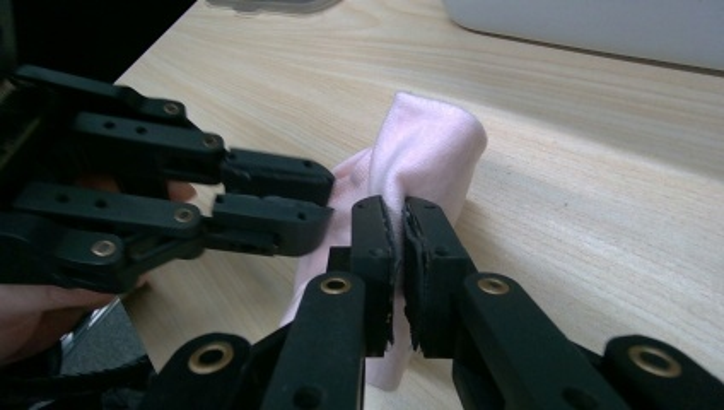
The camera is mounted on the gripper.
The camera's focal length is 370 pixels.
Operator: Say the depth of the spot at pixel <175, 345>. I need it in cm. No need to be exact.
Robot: Relative to the camera, the spot at pixel <175, 345> sits at a depth of 18 cm.
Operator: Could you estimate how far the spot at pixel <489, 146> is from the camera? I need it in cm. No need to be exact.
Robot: In this image, the depth of the spot at pixel <489, 146> is roughly 17 cm.
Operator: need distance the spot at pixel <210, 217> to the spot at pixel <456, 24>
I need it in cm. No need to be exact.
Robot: From the spot at pixel <210, 217> to the spot at pixel <456, 24> it is 18 cm.
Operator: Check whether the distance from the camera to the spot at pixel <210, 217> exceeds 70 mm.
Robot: yes
